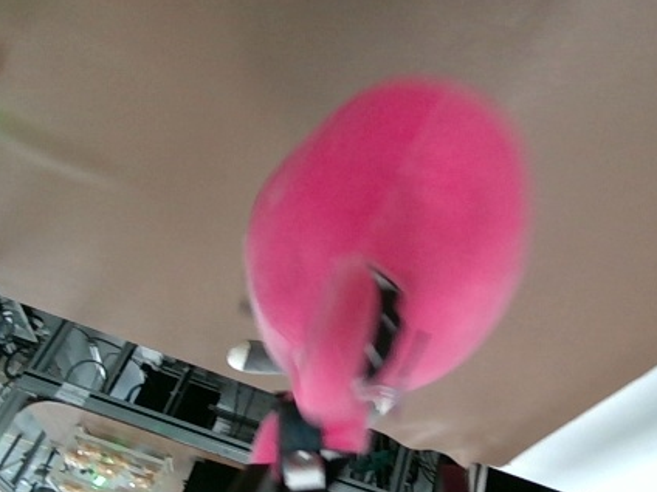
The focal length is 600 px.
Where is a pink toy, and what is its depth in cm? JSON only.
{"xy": [392, 220], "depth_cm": 28.5}
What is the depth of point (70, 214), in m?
0.920
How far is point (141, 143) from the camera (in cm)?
74.6
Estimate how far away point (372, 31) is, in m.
0.547
